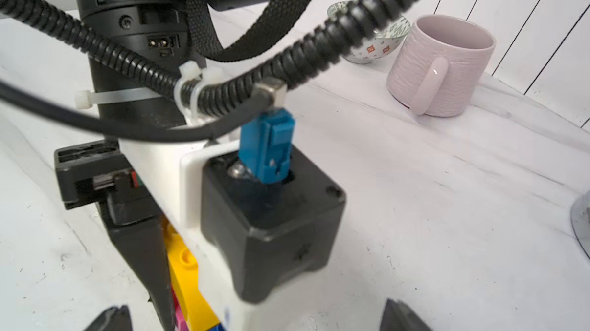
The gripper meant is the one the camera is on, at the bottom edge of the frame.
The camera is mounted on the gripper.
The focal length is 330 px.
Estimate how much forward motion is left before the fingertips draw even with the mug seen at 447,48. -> 0.299 meters
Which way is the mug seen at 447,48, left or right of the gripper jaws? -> right
